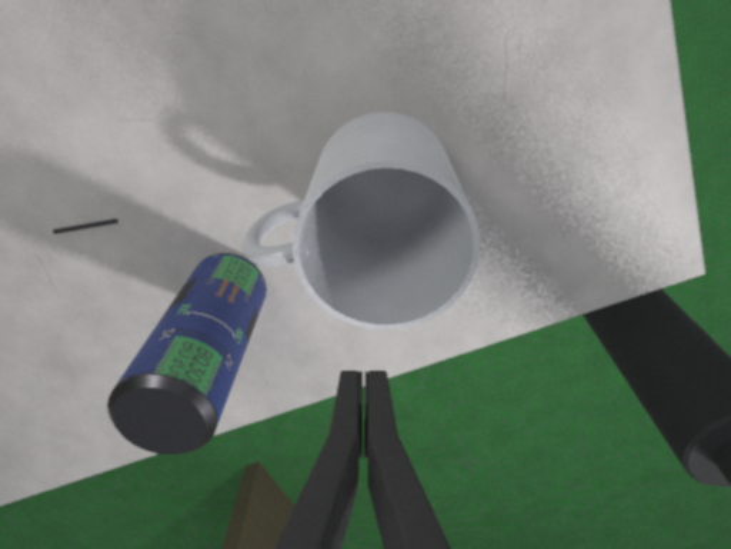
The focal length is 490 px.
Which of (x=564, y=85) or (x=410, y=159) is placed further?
(x=564, y=85)

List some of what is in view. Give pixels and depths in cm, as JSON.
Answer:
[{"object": "mug", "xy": [379, 226], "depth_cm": 32.4}, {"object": "can", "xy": [190, 359], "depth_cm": 24.1}]

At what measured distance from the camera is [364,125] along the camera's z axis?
268mm

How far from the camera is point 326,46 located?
0.903 feet

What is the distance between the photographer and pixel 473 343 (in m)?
0.375

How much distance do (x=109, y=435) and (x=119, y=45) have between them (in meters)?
0.325

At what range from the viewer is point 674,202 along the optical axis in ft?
1.037

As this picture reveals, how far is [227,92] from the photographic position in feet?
0.946

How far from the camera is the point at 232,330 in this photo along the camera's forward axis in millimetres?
277

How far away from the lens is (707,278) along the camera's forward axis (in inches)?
47.51

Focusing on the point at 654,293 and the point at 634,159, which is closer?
the point at 634,159

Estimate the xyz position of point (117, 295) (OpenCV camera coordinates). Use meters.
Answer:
(-0.183, 0.015, 0.359)

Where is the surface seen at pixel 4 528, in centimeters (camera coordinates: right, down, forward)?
(-130.4, 91.7, 175.9)

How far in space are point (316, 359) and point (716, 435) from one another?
326 millimetres

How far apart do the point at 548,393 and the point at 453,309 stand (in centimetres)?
118.2

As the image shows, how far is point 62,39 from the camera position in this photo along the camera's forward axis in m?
0.276

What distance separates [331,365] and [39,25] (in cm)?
28.7
